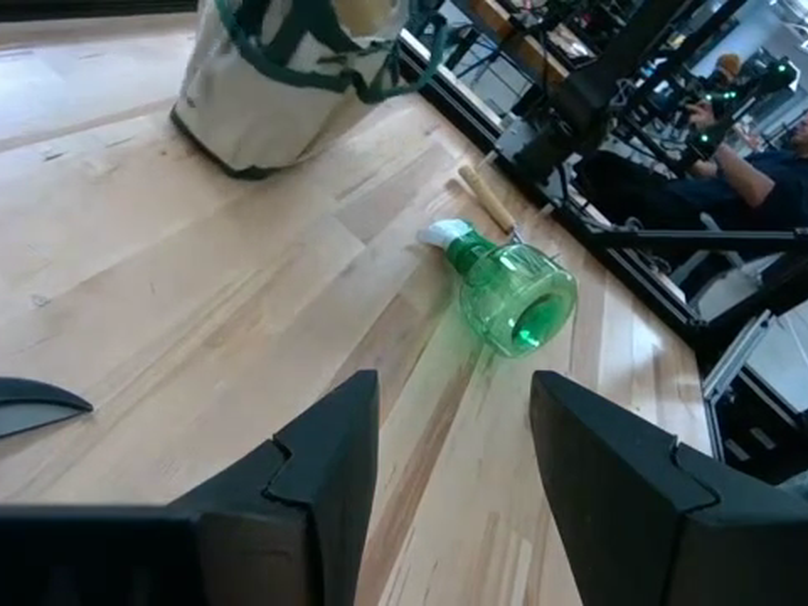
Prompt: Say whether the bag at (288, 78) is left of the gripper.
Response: Yes

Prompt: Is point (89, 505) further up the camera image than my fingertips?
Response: No

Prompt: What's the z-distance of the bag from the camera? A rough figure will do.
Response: 355 millimetres

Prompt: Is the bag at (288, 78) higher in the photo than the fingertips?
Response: Yes

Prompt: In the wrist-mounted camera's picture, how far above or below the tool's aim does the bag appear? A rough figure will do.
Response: Up: 75 millimetres

